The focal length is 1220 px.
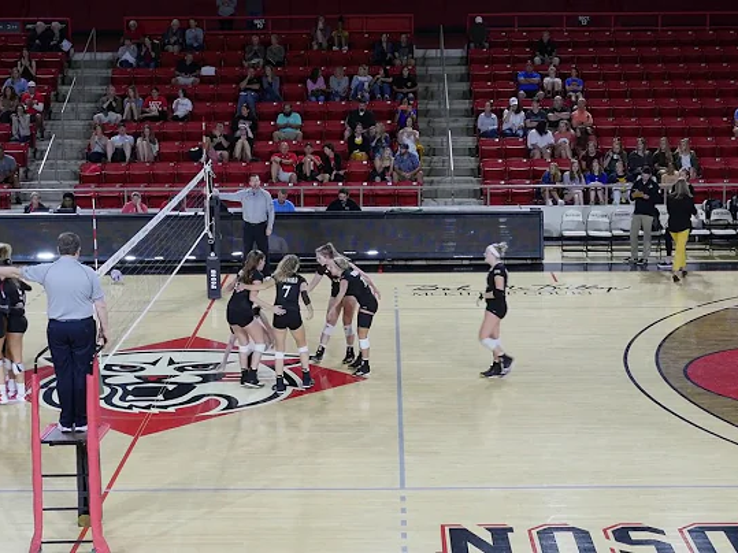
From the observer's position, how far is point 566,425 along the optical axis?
13.7 m

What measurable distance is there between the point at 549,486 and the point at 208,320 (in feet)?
29.4

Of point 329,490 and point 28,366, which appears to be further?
point 28,366

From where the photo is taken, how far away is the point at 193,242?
78.4 feet

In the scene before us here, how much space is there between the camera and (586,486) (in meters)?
11.7

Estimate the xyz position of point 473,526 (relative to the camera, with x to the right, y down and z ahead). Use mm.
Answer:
(915, 2196, 10726)

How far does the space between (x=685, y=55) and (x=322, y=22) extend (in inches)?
389

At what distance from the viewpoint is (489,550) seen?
10.2 metres

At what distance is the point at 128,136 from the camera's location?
1164 inches

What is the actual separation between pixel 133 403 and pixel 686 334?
836cm

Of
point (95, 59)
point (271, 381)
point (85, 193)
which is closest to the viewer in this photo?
point (271, 381)

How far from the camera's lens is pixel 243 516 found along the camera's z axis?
11016 mm

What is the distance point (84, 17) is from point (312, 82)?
9.47 metres

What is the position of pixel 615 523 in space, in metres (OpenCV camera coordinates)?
(2.17, 2.18, 10.75)

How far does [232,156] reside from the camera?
29.4 meters

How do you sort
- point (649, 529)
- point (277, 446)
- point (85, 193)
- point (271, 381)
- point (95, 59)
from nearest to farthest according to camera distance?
point (649, 529) → point (277, 446) → point (271, 381) → point (85, 193) → point (95, 59)

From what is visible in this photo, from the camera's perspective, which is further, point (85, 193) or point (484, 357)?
point (85, 193)

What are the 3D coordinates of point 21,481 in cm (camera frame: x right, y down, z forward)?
(-342, 201, 1201)

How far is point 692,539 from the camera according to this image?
10366mm

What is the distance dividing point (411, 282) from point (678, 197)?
5087 millimetres

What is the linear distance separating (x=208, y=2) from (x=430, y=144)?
32.5 feet

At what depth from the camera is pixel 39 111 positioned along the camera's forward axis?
31.5 m

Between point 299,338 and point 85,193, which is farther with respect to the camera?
point 85,193
